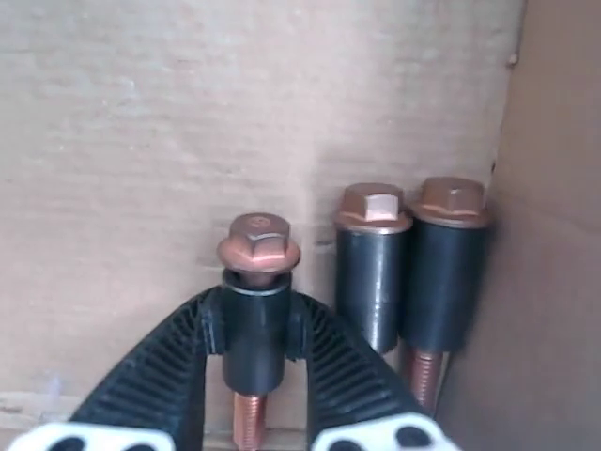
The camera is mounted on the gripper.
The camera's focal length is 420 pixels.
Is the spot at pixel 143,315 farther from the camera than the spot at pixel 115,30, or is it the other way around?

spot at pixel 143,315

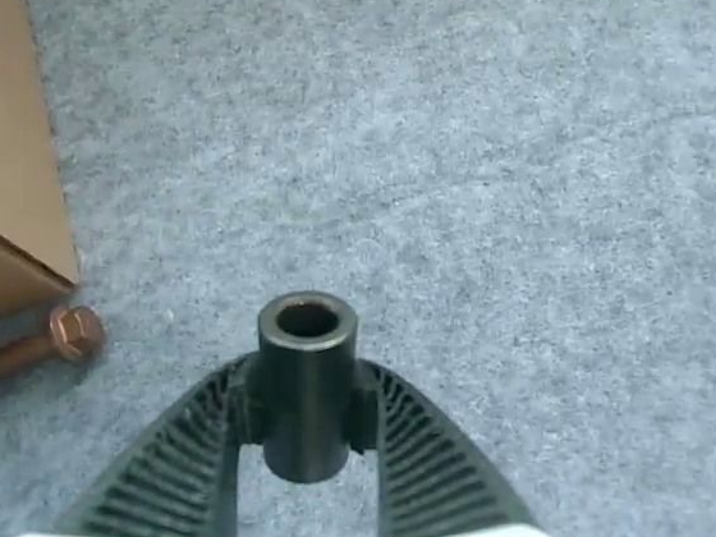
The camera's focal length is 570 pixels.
Is the spot at pixel 604,244 farther from the camera than the smooth black sleeve at 307,344, or is it the other way around?

spot at pixel 604,244

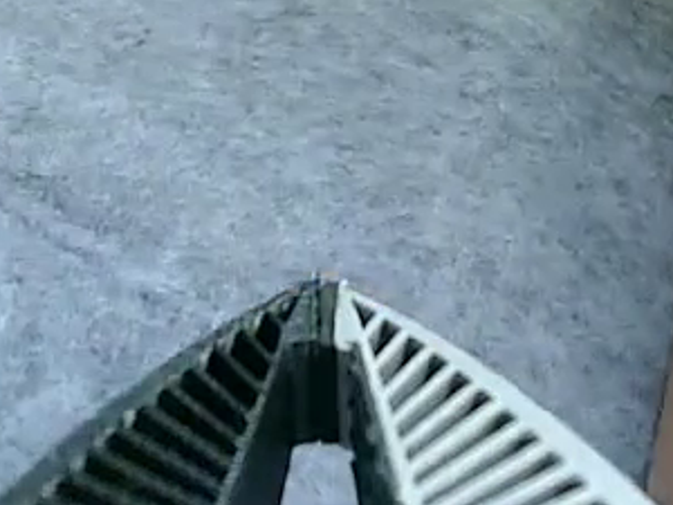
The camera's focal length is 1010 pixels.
Is the spot at pixel 496,432 farther from the camera than the spot at pixel 72,88, or is it the other way around?

spot at pixel 72,88

